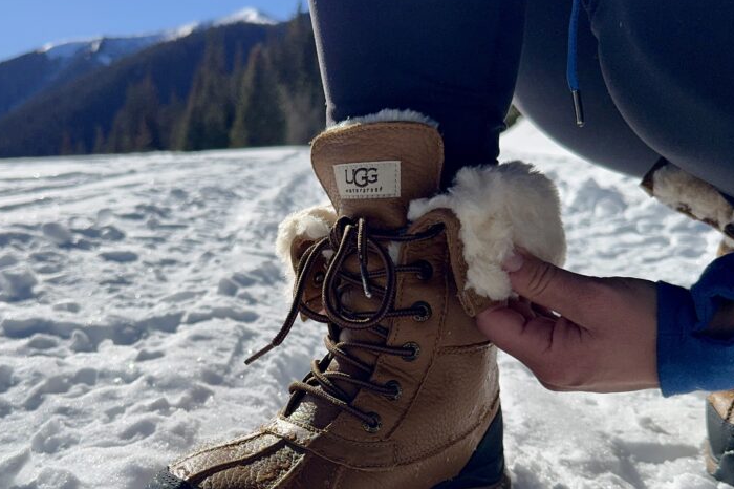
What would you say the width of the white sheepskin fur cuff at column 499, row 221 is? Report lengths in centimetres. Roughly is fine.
9 cm.
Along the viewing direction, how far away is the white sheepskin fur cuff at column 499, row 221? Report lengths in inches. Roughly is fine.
18 in.
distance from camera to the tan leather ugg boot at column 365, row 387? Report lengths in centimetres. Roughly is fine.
48 cm.
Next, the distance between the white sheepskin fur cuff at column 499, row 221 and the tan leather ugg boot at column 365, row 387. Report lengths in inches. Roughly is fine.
5 in.
